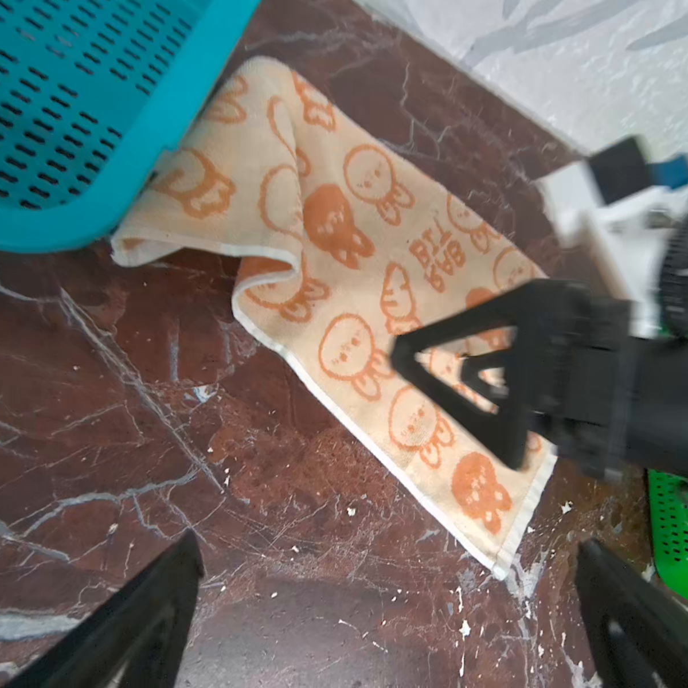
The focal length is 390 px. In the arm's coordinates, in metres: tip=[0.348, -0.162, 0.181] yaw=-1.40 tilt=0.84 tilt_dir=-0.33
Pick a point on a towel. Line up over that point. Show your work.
Towel: pixel (367, 251)
Going straight down, the gripper lands at: (252, 494)
Offset right in the image ≈ 0.076 m
Offset up in the image ≈ 0.170 m
Image right, in the arm's axes = (cos(yaw), sin(yaw)) = (cos(-1.40), sin(-1.40)) = (0.170, -0.985)
Image up, in the arm's axes = (-sin(yaw), cos(yaw)) = (0.985, 0.170)
Move = offset right × image right + offset up × image up = 0.076 × (0.170, -0.985) + 0.170 × (0.985, 0.170) = (0.180, -0.046) m
Goal = tip + move = (0.348, -0.162) + (0.180, -0.046) = (0.528, -0.208) m
Length of the move = √(0.180² + (-0.046)²) = 0.186 m
Already lined up (within 0.02 m)? 0.186 ≥ 0.02, so no
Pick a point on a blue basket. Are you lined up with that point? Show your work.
Blue basket: pixel (15, 110)
Going straight down, the gripper lands at: (252, 494)
Offset right in the image ≈ -0.146 m
Offset up in the image ≈ 0.203 m
Image right, in the arm's axes = (cos(yaw), sin(yaw)) = (cos(-1.40), sin(-1.40)) = (0.170, -0.985)
Image up, in the arm's axes = (-sin(yaw), cos(yaw)) = (0.985, 0.170)
Move = offset right × image right + offset up × image up = -0.146 × (0.170, -0.985) + 0.203 × (0.985, 0.170) = (0.175, 0.178) m
Goal = tip + move = (0.348, -0.162) + (0.175, 0.178) = (0.523, 0.016) m
Length of the move = √(0.175² + 0.178²) = 0.250 m
Lined up (within 0.02 m)? 0.250 ≥ 0.02, so no
